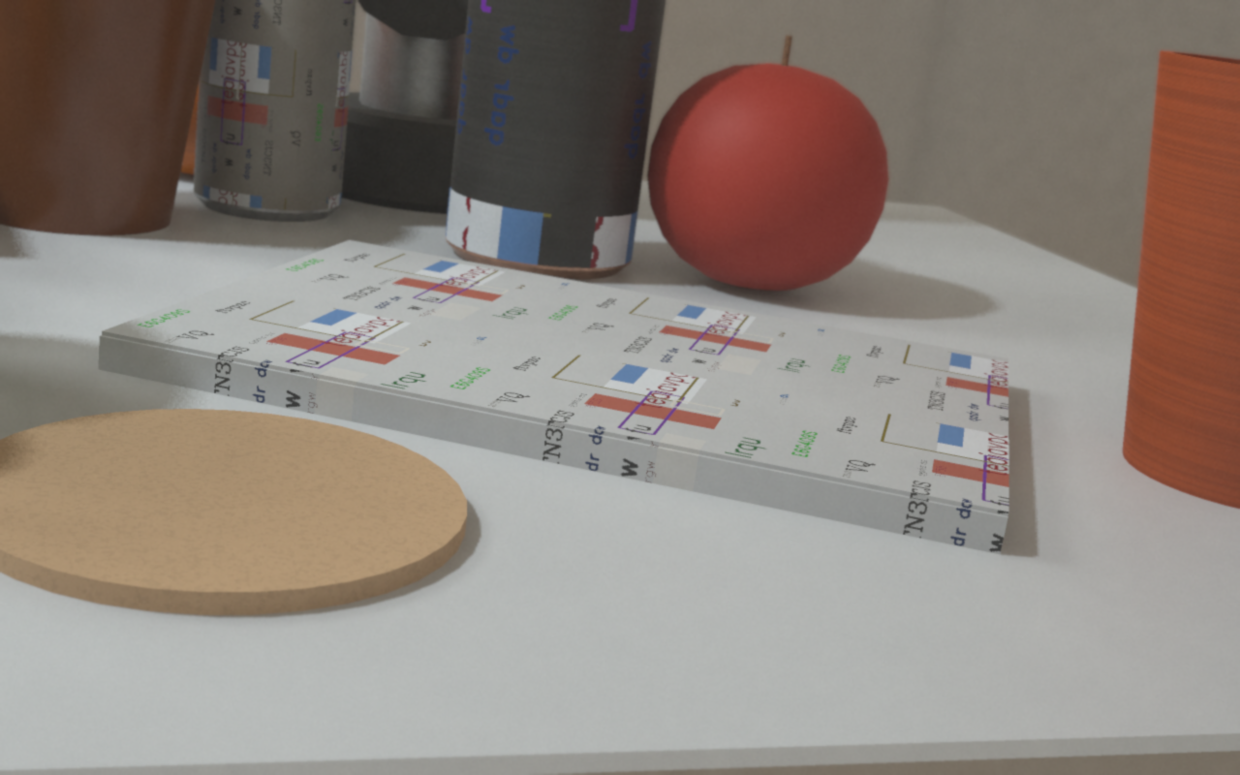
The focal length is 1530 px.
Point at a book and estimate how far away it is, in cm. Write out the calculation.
Pixel: (605, 385)
Endpoints: (205, 292), (1007, 457)
Size in pixels = √((1007 − 205)² + (457 − 292)²) = 819 px
Actual size ≈ 20.7 cm
Depth = focal length × actual size ÷ size in pixels = 1530 × 20.7 ÷ 819 = 38.7 cm
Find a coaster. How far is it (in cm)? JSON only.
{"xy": [220, 511], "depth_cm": 27.3}
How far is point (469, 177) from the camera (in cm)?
51.1
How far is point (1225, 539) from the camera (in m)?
0.34
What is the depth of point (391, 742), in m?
0.21
